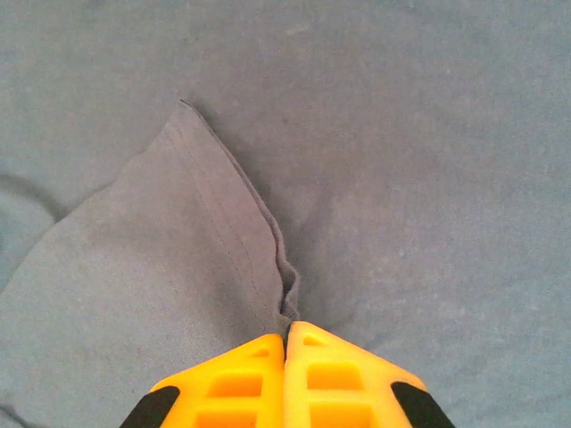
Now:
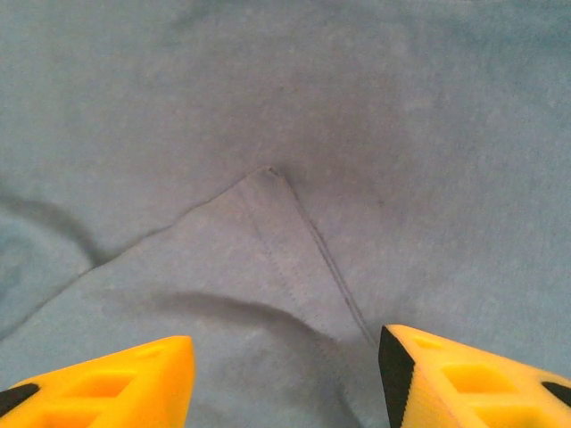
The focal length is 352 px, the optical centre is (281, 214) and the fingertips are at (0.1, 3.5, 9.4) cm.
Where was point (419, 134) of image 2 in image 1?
[304, 54]
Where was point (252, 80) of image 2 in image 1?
[161, 38]
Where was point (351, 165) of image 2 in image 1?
[253, 93]
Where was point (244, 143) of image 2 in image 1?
[163, 92]
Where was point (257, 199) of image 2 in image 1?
[181, 139]
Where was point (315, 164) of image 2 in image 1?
[223, 98]
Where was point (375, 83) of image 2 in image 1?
[258, 18]
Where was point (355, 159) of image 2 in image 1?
[255, 86]
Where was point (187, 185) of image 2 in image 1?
[123, 139]
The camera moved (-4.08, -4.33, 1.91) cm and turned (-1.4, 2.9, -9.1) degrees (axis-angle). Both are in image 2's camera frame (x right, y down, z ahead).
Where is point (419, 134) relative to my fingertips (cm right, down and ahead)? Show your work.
Same point in image 1: (304, 54)
Lens distortion: small
With the camera's turn undone = (304, 54) rotated by (1.4, -2.9, 9.1) degrees = (312, 48)
Parallax in x = 312 - 419 = -107 px
Pixels from centre = 312 - 281 = 31 px
Depth = (focal length * move right - pixels from centre * move ahead) / parallax = (352 * (-4.08) - 31 * 1.91) / (-107) = (-1436.16 - 59.21) / (-107) = -1495.37 / (-107) = 14.0 cm
Right of the camera = (x - centre x) * depth / focal length = (419 - 281) * 14.0 / 352 = 5.5 cm
Down from the camera = (y - centre y) * depth / focal length = (134 - 214) * 14.0 / 352 = -3.2 cm
From the fingertips = (right, down, depth) - fingertips = (5.5, -3.2, 14.0) - (0.1, 3.5, 9.4) = (5.4, -6.7, 4.6) cm
Between the fingers? no
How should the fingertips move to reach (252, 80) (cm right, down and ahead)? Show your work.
Same point in image 1: (161, 38)
Lens distortion: small
With the camera's turn undone = (161, 38) rotated by (1.4, -2.9, 9.1) degrees = (170, 5)
Parallax in x = 170 - 252 = -82 px
Pixels from centre = 170 - 281 = -111 px
Depth = (focal length * move right - pixels from centre * move ahead) / parallax = (352 * (-4.08) - (-111) * 1.91) / (-82) = (-1436.16 - (-212.01)) / (-82) = -1224.15 / (-82) = 14.9 cm
Right of the camera = (x - centre x) * depth / focal length = (252 - 281) * 14.9 / 352 = -1.2 cm
Down from the camera = (y - centre y) * depth / focal length = (80 - 214) * 14.9 / 352 = -5.7 cm
From the fingertips = (right, down, depth) - fingertips = (-1.2, -5.7, 14.9) - (0.1, 3.5, 9.4) = (-1.3, -9.2, 5.5) cm
Between the fingers? no
